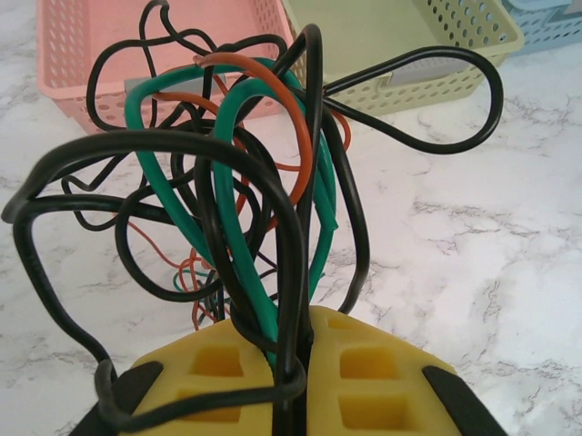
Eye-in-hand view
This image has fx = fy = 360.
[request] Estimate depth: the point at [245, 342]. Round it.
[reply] Approximately 7cm
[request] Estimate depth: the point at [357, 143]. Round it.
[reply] Approximately 37cm
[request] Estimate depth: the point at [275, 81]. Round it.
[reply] Approximately 7cm
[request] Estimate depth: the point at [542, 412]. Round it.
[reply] Approximately 28cm
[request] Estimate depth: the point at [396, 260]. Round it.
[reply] Approximately 32cm
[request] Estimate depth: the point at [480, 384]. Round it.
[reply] Approximately 29cm
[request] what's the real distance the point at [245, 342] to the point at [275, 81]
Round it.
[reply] Approximately 5cm
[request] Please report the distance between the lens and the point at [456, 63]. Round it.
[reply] Approximately 31cm
